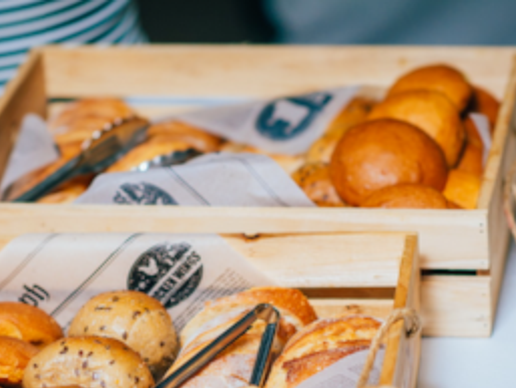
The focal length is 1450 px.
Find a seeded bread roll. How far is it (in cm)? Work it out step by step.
Position in the image: (91, 370)
Edges: (31, 360), (153, 380)
Size in the image = sqrt((153 - 31)^2 + (380 - 360)^2) = 124 px
Actual size: about 8.1 cm
Depth = focal length * actual size / size in the image = 1450 * 8.1 / 124 = 94.7 cm
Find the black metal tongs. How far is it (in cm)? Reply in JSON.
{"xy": [193, 370], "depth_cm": 94.9}
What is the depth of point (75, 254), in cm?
107.0
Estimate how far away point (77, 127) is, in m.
1.346
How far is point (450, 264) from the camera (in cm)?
106.1
